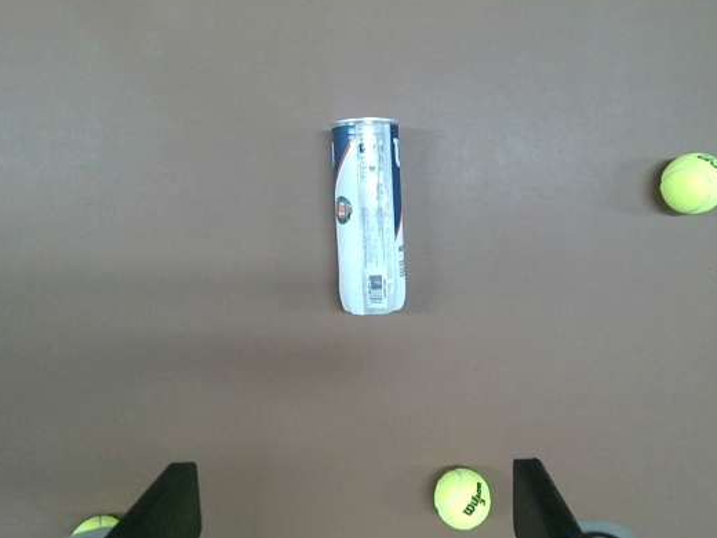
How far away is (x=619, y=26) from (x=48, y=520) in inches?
36.84

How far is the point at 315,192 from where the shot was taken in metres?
0.634

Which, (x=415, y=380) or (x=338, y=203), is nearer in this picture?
(x=338, y=203)

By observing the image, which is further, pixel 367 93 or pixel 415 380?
pixel 415 380

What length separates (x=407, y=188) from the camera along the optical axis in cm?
62.3

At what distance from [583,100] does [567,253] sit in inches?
6.90

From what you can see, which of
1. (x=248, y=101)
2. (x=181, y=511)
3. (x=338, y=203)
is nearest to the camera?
(x=181, y=511)

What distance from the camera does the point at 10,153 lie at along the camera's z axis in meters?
0.659

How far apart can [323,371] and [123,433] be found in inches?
10.75

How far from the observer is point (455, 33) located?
594mm

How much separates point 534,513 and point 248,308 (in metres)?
0.564

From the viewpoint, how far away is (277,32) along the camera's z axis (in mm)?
612

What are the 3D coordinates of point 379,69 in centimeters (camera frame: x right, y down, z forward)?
(2.5, -22.7, 60.7)

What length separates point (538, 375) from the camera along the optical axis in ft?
2.090

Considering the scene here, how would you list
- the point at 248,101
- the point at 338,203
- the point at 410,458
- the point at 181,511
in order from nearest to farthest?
1. the point at 181,511
2. the point at 338,203
3. the point at 248,101
4. the point at 410,458

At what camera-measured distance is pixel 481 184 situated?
24.18 inches

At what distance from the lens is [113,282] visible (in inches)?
26.36

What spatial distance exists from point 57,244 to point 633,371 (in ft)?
2.357

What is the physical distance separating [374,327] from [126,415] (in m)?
0.338

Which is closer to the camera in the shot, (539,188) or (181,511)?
(181,511)

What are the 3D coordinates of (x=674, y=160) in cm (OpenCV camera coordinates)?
(36.4, -12.5, 58.9)

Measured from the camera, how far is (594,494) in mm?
651

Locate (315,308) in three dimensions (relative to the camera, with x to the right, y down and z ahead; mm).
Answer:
(-52, 48, 652)
